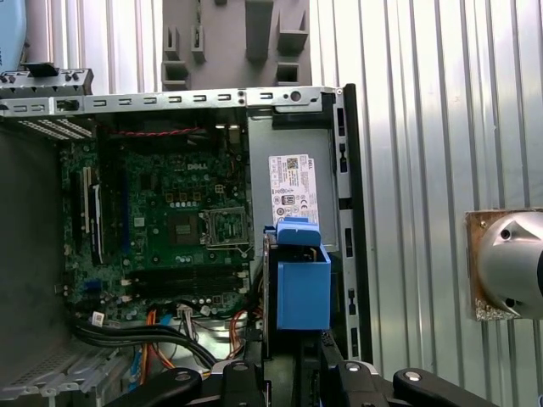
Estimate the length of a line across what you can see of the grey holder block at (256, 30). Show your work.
Actual span ≈ 2.7 cm
Edges: (246, 30), (269, 30)
Span in the image = 269 - 246 = 23 px
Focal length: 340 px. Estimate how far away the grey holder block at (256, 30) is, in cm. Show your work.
Distance from the camera = focal length * actual span / span in the image = 340 * 2.7 / 23 = 39.9 cm
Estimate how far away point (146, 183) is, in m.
0.45
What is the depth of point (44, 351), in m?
0.39
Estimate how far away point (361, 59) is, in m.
0.48
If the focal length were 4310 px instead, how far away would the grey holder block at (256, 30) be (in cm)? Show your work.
Distance from the camera = focal length * actual span / span in the image = 4310 * 2.7 / 23 = 506.0 cm
